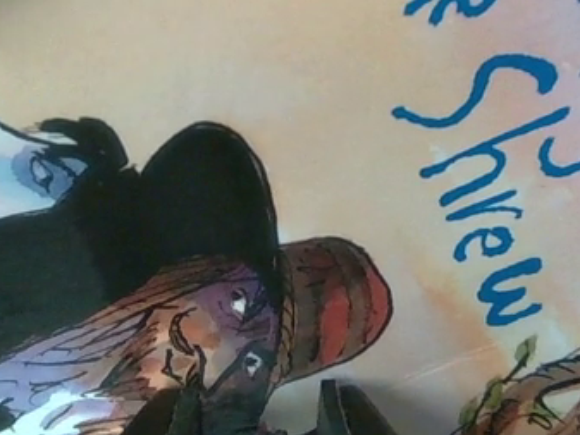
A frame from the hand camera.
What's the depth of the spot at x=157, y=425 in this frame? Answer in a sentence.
The range from the camera to the spot at x=157, y=425 is 0.080 m.
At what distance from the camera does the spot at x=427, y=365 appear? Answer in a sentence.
From the viewpoint of this photo, the spot at x=427, y=365 is 0.094 m away.
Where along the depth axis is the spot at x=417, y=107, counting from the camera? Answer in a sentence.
The estimated depth of the spot at x=417, y=107 from the camera is 0.077 m.
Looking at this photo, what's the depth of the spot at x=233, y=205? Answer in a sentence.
The distance between the lens and the spot at x=233, y=205 is 0.083 m.
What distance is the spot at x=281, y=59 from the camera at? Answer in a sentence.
Judging by eye, the spot at x=281, y=59 is 0.073 m from the camera.
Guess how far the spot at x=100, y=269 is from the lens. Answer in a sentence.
The z-distance from the camera to the spot at x=100, y=269 is 0.087 m.
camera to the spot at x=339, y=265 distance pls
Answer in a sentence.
The estimated depth of the spot at x=339, y=265 from the camera is 0.087 m.
